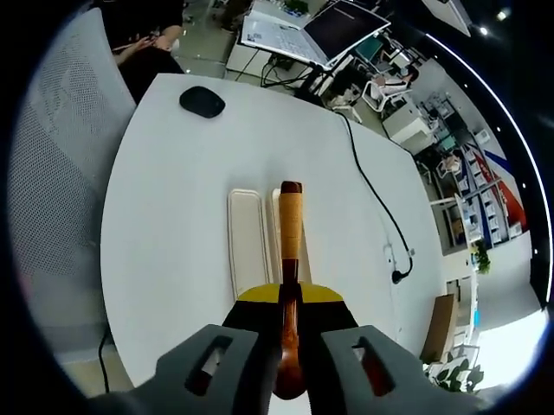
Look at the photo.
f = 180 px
At what distance from the camera does the wooden utensil at (290,259) appear, in meters? Tell me briefly. Answer: Maybe 0.119 m.
If you measured straight from the wooden utensil at (290,259) to the point at (400,162) with a ruler, what would you get, in meters? Tell me briefly. Answer: About 0.806 m.
Which is the more distant of the white bench at (173,199) and the point at (227,151)? Answer in a sentence. Answer: The point at (227,151) is farther.
Given the point at (204,191) and the point at (340,177), return the one closer to the camera. Answer in a sentence. Answer: The point at (204,191) sits closer.
Determine the distance from the white bench at (173,199) to the open case at (246,239). Answer in meters. Tell me briefly. Answer: Best guess: 0.125 m.
Compare the depth of the point at (400,162) and the open case at (246,239); which is closer to the camera? Tell me briefly. Answer: The open case at (246,239), I think.
